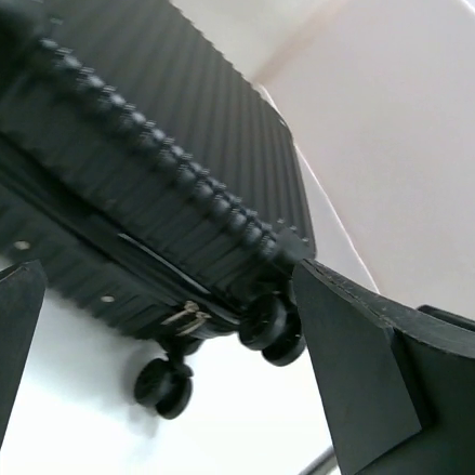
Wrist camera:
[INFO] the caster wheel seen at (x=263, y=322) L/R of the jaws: Right.
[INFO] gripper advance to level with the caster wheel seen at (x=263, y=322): 73 mm.
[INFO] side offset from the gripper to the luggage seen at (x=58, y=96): Left by 77 mm.
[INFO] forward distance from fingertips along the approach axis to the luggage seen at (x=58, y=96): 173 mm.
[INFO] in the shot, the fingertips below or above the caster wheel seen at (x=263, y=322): Above.
